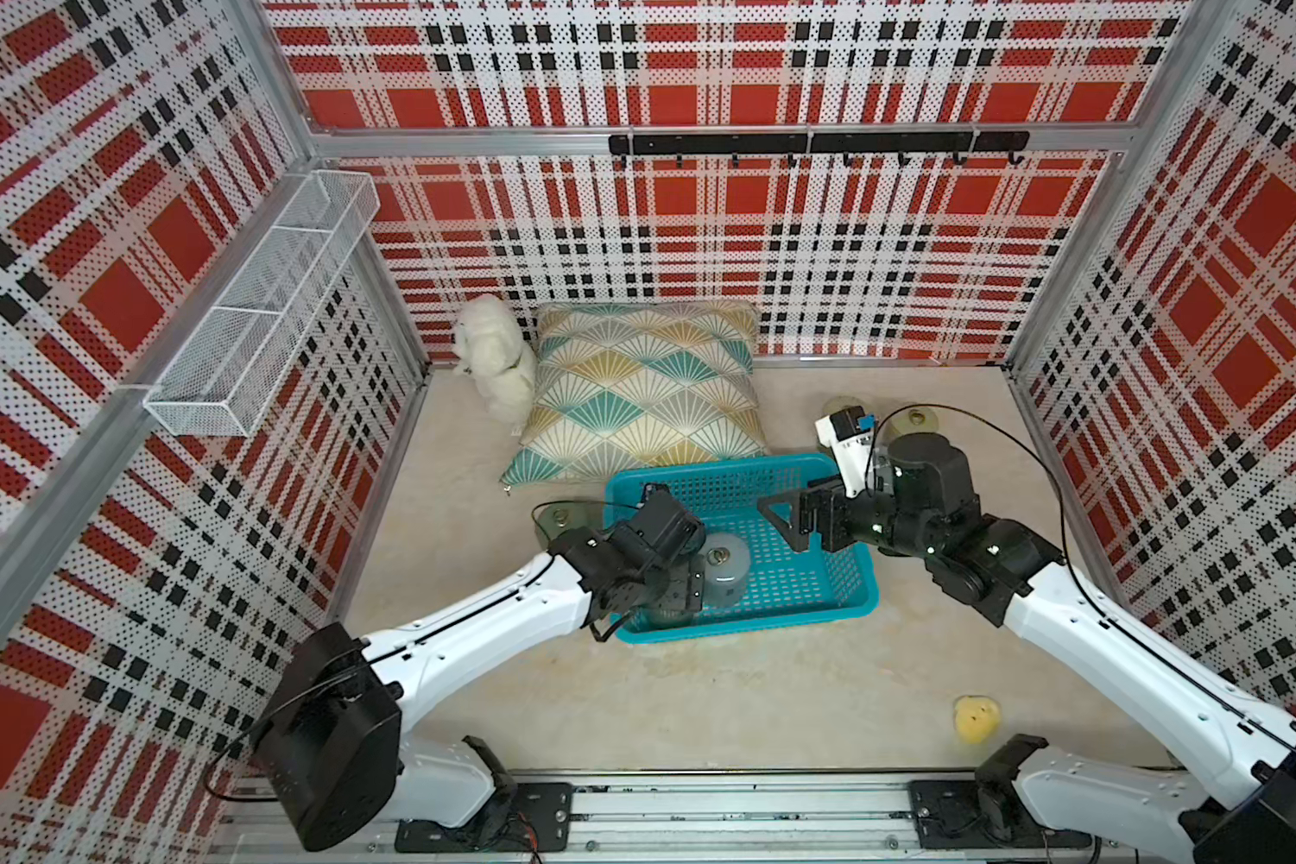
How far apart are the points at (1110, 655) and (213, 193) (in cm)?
102.7
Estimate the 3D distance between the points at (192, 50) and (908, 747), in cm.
120.1
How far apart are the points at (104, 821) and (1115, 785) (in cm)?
93.4
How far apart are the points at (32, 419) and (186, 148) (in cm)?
35.0
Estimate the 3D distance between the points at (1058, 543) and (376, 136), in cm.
100.5
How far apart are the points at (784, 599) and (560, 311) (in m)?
0.630
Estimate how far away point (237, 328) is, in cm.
74.2
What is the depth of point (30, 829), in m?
0.541
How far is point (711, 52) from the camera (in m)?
0.839
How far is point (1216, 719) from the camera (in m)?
0.425
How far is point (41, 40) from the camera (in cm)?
55.7
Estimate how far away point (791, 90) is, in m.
0.880
